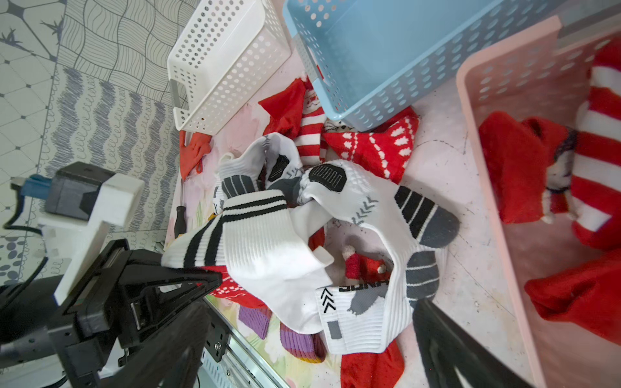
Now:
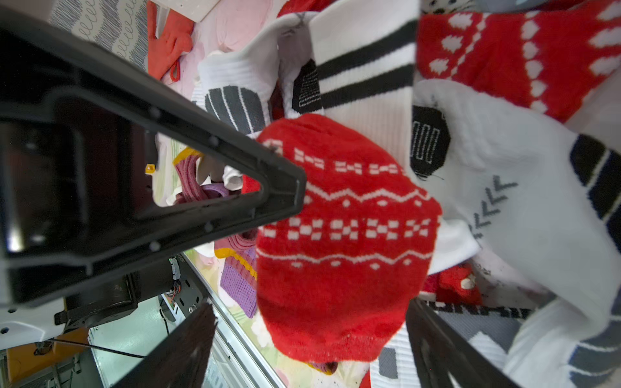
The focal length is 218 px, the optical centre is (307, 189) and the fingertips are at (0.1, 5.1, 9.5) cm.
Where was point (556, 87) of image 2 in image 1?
[391, 162]
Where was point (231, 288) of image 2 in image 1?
[247, 318]
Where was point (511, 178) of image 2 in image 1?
[375, 198]
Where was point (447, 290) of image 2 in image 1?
[368, 275]
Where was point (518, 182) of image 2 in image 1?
[378, 200]
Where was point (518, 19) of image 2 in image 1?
[367, 135]
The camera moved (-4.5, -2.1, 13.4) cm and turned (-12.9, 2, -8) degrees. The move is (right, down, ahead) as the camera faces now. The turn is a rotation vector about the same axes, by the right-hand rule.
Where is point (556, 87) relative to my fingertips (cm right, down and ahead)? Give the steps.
Same point in image 1: (391, 162)
Lens distortion: small
Without the rotation = (391, 162) rotated by (12.9, -2, 8) degrees = (393, 123)
Shift in x = 393 − 556 = -163 px
Pixels from centre = 393 − 307 = 86 px
Depth = (focal length × move right − pixels from centre × move ahead) ÷ shift = (218 × (-4.5) − 86 × 13.4) ÷ (-163) = (-981 − 1152.4) ÷ (-163) = -2133.4 ÷ (-163) = 13.1 cm
Right of the camera ≈ 15.0 cm
Down from the camera ≈ -5.7 cm
From the fingertips = (right, down, depth) − fingertips = (15.0, -5.7, 13.1) − (0.1, 5.1, 9.5) = (14.9, -10.8, 3.6) cm
Would closing now pinch that exact spot? no
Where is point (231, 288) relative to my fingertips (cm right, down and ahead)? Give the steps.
Same point in image 1: (247, 318)
Lens distortion: small, but non-square pixels can throw off triangulation
Depth ≈ 31.5 cm
Right of the camera ≈ -11.0 cm
Down from the camera ≈ 13.3 cm
From the fingertips = (right, down, depth) − fingertips = (-11.0, 13.3, 31.5) − (0.1, 5.1, 9.5) = (-11.1, 8.2, 22.0) cm
Would closing now pinch that exact spot? no
